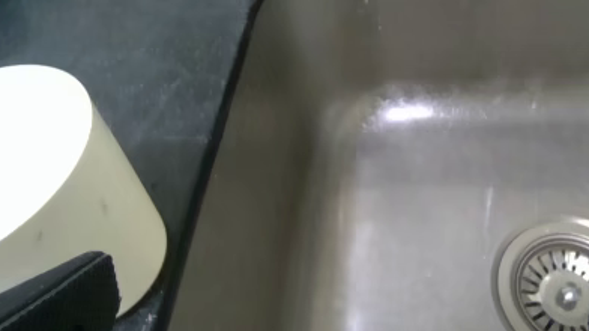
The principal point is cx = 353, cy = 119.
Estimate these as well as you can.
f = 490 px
**Question:** The white cup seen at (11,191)'s position minus the fingertip position, in camera axes x right, y up, z backward, units of centimetres: what is it?
**Answer:** -9.8, 1.0, -4.0

**Question:** Using the camera's axis convention (x right, y up, z backward), give the vector in centimetres that goes from the gripper's fingertips to the drain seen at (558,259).
**Answer:** 16.0, -8.0, -28.6

